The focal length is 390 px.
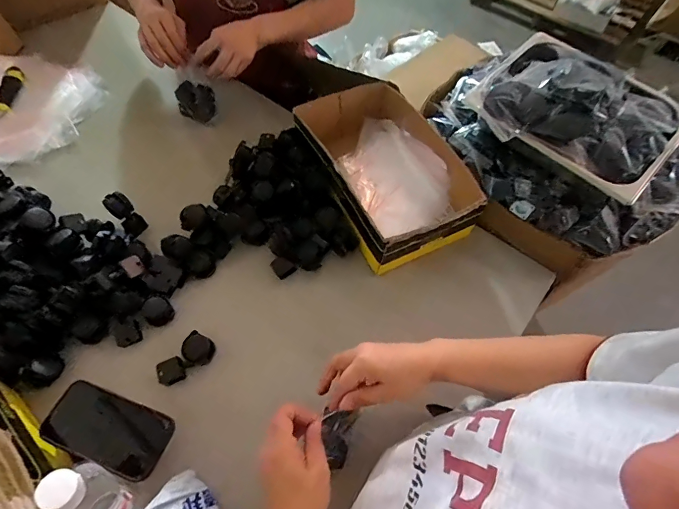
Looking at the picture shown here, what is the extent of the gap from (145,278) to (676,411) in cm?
66.8

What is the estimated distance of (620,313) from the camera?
95.8cm

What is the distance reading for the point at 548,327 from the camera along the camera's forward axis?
40.53 inches

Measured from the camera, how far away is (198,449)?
536 mm

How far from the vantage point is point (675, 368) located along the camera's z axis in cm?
27.4

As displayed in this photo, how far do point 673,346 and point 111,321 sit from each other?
68.8cm

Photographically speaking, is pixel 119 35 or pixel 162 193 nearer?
pixel 162 193

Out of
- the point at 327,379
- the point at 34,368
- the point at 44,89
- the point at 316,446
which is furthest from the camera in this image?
the point at 44,89

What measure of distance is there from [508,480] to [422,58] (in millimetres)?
1127

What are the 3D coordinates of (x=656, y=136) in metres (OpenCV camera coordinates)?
(0.524, -0.195, 0.644)

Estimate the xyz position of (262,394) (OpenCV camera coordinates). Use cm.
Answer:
(-11.7, 21.2, 59.6)

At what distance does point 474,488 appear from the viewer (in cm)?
29.3

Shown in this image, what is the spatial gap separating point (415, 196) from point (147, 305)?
1.725 feet

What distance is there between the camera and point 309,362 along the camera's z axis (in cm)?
63.6

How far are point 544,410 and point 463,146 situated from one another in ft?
1.859

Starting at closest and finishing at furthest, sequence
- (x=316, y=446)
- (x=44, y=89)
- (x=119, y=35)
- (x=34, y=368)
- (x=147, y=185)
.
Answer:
(x=316, y=446), (x=34, y=368), (x=147, y=185), (x=44, y=89), (x=119, y=35)

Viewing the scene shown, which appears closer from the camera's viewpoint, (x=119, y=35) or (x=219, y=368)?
(x=219, y=368)

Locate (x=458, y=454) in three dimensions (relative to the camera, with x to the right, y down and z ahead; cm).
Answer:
(10.1, 17.1, 33.4)

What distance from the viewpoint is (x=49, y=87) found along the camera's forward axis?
91.3 cm

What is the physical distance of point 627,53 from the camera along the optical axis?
86.07 inches

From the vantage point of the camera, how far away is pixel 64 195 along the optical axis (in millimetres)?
770

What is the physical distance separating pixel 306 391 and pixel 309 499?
0.243 metres

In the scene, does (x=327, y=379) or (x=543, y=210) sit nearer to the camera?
(x=327, y=379)
